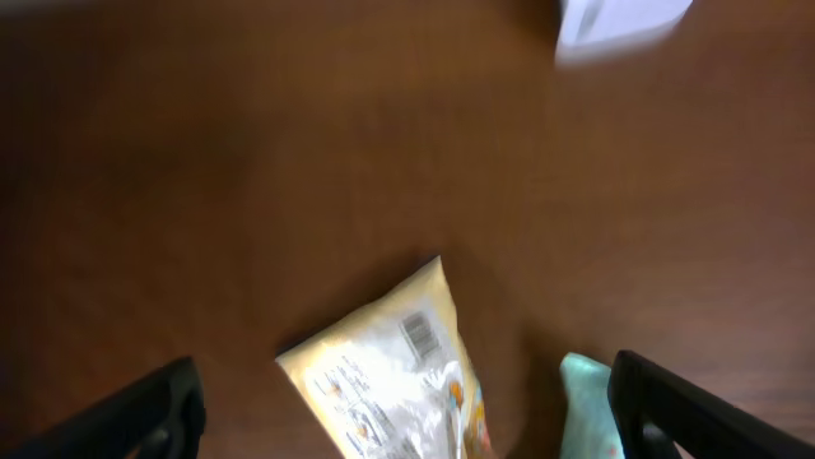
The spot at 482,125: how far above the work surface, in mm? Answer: 0 mm
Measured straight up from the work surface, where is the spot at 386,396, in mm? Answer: 37 mm
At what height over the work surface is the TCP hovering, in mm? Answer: 209 mm
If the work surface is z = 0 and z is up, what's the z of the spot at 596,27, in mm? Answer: 27 mm
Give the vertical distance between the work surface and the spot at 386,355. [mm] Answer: 39 mm
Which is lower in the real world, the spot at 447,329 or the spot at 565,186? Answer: the spot at 565,186
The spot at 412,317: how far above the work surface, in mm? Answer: 38 mm
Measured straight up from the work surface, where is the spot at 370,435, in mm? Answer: 29 mm
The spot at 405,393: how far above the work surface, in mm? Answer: 41 mm
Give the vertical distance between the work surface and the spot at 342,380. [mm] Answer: 31 mm
